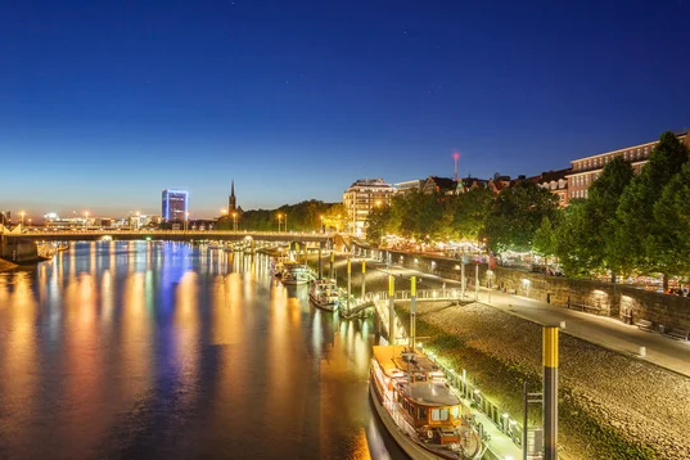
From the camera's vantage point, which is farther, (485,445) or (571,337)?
(571,337)

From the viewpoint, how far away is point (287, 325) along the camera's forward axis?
160 feet

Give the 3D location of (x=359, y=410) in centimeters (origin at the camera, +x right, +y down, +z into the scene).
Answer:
(72, 917, 2679)

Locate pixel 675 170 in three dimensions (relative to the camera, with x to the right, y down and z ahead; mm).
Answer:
(21177, -3822, 34140)

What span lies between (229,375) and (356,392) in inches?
339

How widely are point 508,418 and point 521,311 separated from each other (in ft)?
60.0

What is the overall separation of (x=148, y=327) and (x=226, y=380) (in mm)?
19356

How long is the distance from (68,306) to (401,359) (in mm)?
46187

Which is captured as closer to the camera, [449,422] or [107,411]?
[449,422]

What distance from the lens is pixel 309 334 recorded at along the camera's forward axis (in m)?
44.8

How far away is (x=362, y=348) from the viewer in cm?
3983

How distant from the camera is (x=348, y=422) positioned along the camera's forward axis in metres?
25.4

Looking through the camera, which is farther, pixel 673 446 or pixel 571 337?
pixel 571 337

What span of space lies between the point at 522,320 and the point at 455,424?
1659 centimetres

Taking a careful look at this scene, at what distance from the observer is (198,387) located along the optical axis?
30655 mm

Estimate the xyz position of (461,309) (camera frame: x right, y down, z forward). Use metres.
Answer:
(9.17, 6.21, 41.53)

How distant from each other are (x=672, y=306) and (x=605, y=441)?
1483 cm

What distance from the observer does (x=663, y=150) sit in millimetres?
34650

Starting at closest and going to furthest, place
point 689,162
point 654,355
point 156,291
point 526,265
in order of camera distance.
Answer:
point 654,355 → point 689,162 → point 526,265 → point 156,291

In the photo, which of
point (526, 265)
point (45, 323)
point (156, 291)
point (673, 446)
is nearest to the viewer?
point (673, 446)

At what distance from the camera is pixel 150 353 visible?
3814 cm

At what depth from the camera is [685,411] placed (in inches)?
754

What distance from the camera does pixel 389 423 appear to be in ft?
73.2
